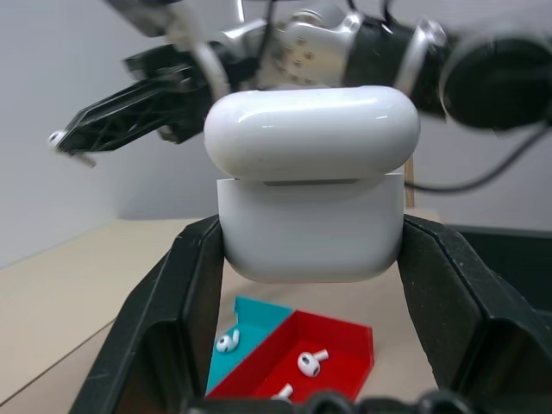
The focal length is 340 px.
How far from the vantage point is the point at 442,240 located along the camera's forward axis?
75 millimetres

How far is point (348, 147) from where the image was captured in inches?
2.89

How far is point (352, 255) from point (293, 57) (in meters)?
0.221

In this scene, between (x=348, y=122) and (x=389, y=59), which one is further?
(x=389, y=59)

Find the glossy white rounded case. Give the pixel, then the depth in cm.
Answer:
[312, 182], 8.7 cm

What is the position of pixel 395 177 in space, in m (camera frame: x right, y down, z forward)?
(0.030, -0.008, 0.086)

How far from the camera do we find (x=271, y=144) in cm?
7.3

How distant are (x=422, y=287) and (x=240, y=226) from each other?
0.047 m

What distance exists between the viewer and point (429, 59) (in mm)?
231

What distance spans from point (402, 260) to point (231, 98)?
2.42 inches

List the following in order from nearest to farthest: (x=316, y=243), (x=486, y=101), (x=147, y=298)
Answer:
(x=147, y=298) < (x=316, y=243) < (x=486, y=101)

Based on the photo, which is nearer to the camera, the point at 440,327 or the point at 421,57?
the point at 440,327

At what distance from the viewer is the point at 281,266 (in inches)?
3.54

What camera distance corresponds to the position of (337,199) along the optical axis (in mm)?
86

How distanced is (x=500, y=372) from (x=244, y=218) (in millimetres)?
62

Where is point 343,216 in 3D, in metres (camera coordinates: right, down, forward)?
(0.017, 0.002, 0.086)

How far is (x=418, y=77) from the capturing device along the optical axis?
23.9cm

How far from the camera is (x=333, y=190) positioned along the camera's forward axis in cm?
8.6
